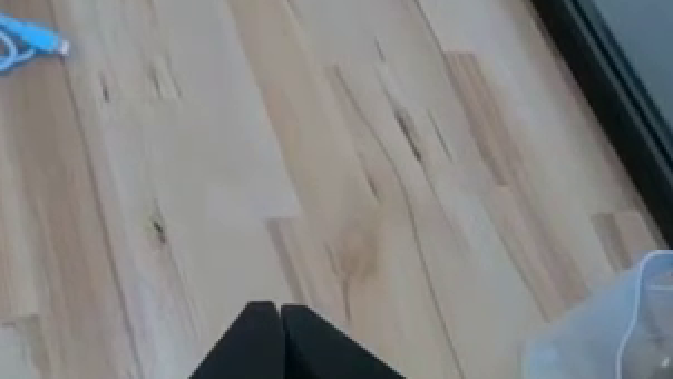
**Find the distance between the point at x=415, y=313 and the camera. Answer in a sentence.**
I'd say 35.5cm.

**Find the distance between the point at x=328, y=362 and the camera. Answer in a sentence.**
I'd say 8.4cm.

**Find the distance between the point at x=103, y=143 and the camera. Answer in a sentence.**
I'd say 32.2cm.

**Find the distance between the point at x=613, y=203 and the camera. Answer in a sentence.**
I'd say 45.7cm.

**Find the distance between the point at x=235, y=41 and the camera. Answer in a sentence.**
I'd say 38.9cm.

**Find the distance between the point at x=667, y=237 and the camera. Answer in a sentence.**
I'd say 45.9cm.

